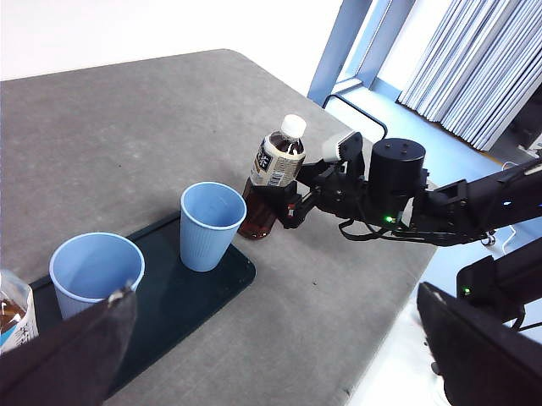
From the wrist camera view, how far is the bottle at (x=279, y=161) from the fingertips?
approximately 41.0 cm
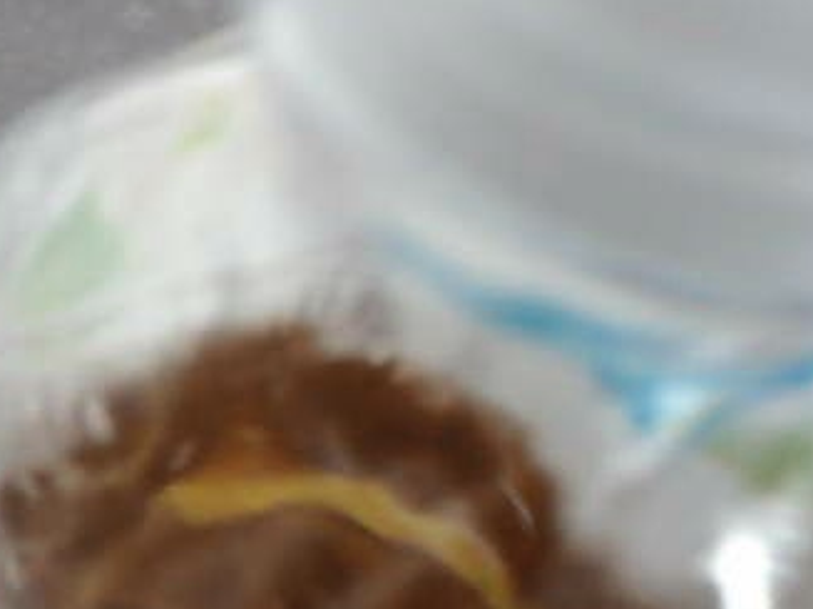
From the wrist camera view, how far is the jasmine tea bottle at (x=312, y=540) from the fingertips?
approximately 6.9 cm
